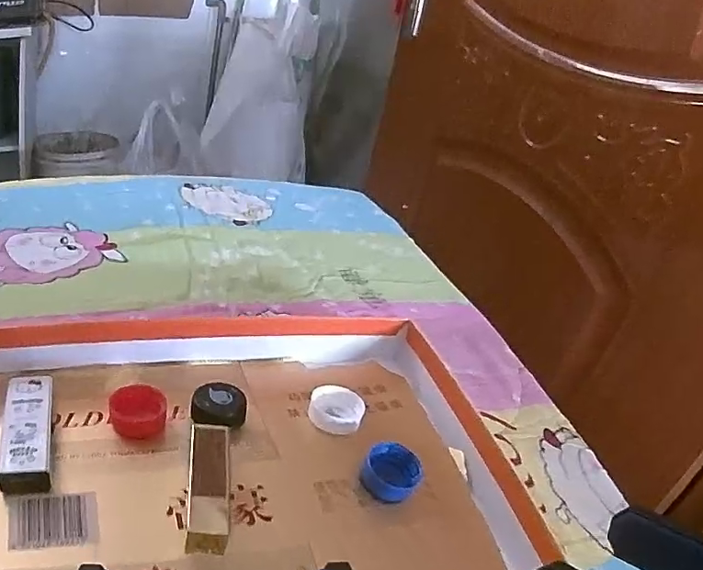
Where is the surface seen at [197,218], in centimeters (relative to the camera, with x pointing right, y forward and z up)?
(-13.9, 51.1, 6.4)

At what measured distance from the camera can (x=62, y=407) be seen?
10.44 inches

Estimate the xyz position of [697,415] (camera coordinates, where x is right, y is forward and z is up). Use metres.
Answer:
(0.389, 0.530, -0.109)

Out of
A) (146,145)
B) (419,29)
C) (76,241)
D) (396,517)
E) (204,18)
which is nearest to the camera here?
(396,517)

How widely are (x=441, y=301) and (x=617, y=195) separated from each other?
1.055 feet

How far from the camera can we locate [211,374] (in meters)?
0.319

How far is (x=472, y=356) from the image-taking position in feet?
1.415

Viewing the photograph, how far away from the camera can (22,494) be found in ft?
0.675

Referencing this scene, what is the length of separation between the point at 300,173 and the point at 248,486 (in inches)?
53.01

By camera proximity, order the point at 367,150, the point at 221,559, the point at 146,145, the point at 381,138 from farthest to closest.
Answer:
the point at 367,150, the point at 146,145, the point at 381,138, the point at 221,559

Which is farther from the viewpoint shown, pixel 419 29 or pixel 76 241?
pixel 419 29

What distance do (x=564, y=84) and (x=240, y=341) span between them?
2.004 ft

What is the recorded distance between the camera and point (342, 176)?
1.674 meters

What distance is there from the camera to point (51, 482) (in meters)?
0.211

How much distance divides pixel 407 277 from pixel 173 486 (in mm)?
327

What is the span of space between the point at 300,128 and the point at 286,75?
149 mm

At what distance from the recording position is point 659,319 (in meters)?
0.586

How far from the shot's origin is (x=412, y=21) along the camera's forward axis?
0.992 m

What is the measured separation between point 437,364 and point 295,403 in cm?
9.2

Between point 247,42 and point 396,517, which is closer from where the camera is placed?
point 396,517

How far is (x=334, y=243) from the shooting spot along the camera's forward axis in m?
0.540

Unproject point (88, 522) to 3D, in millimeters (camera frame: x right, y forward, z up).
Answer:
(-112, 207, -100)

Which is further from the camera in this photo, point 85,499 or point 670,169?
point 670,169
